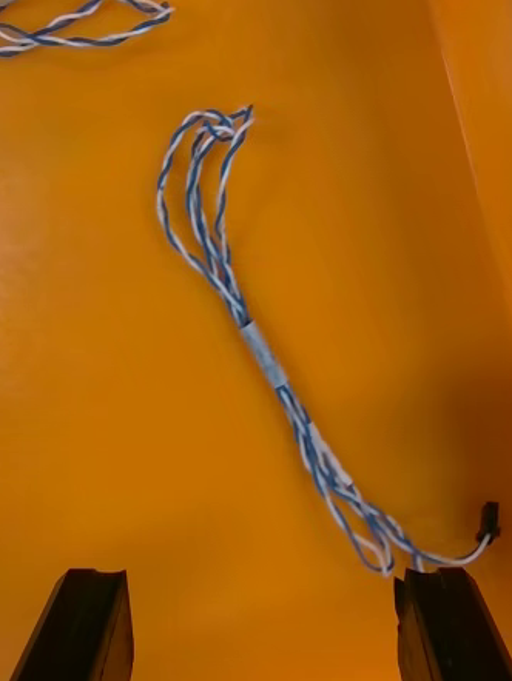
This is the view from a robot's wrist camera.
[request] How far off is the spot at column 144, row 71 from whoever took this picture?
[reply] 160 millimeters
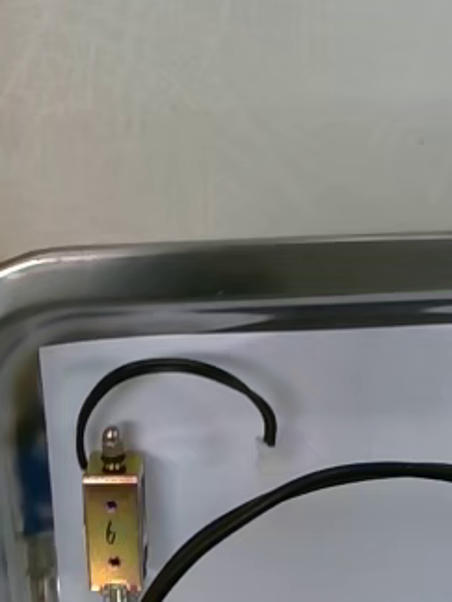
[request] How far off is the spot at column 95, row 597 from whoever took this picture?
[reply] 182 millimeters
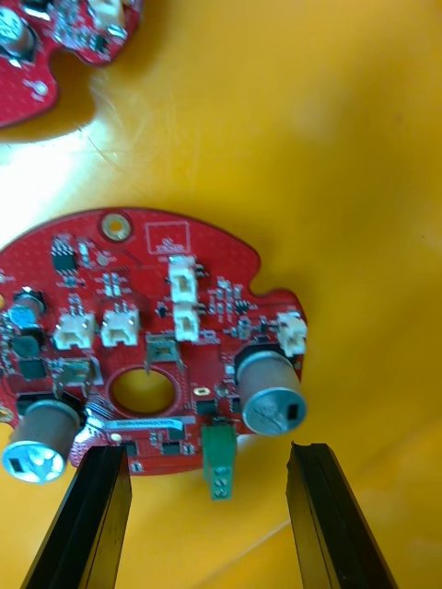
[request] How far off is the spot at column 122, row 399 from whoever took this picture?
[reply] 107 millimeters
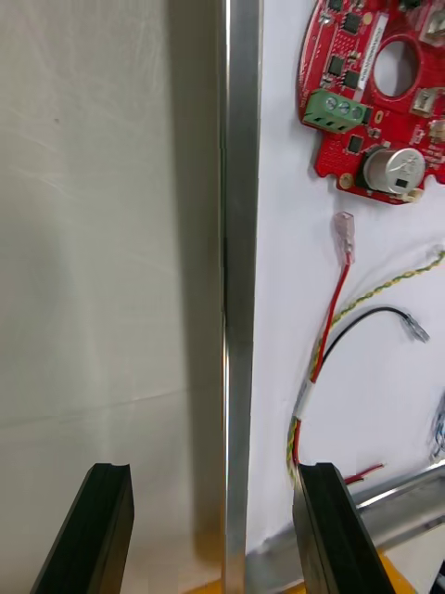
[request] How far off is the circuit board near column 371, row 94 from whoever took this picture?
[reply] 134 millimeters
